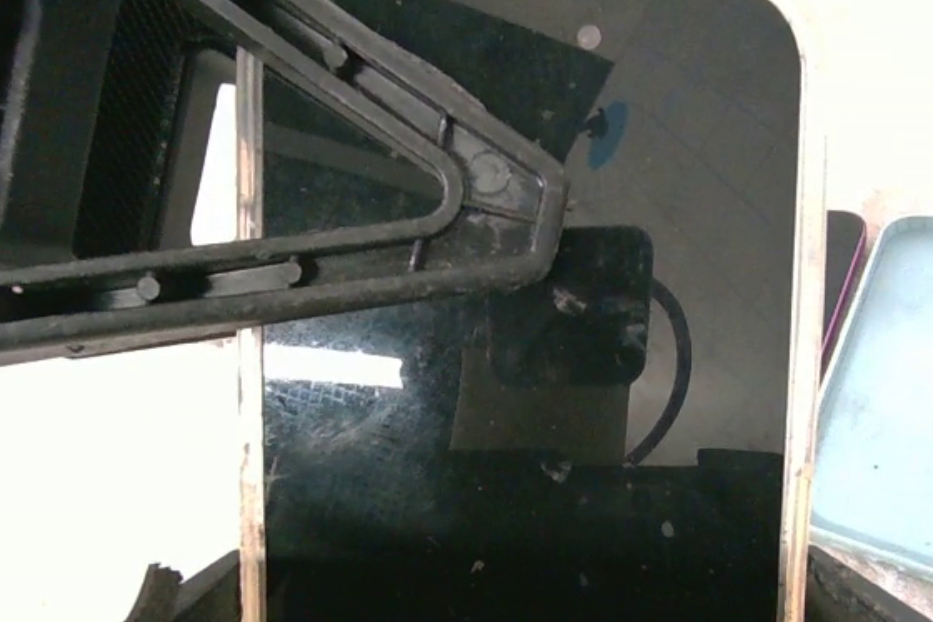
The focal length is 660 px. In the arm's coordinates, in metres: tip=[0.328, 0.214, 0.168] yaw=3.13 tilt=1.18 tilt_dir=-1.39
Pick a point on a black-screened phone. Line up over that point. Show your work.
Black-screened phone: at (640, 527)
Spot straight below the gripper: (525, 582)
Offset right in the image ~ 0.019 m
Offset up in the image ~ 0.003 m
Image right, in the arm's axes = (cos(yaw), sin(yaw)) = (cos(3.13), sin(3.13)) = (-1.000, 0.012)
Image up, in the arm's axes = (-sin(yaw), cos(yaw)) = (-0.012, -1.000)
Move = offset right * image right + offset up * image up = 0.019 * (-1.000, 0.012) + 0.003 * (-0.012, -1.000) = (-0.019, -0.003) m
Goal = tip + move = (0.328, 0.214) + (-0.019, -0.003) = (0.309, 0.211) m
Length of the move = sqrt((-0.019)**2 + (-0.003)**2) = 0.019 m
Lined up to begin with (within 0.02 m)? 0.019 < 0.02, so yes
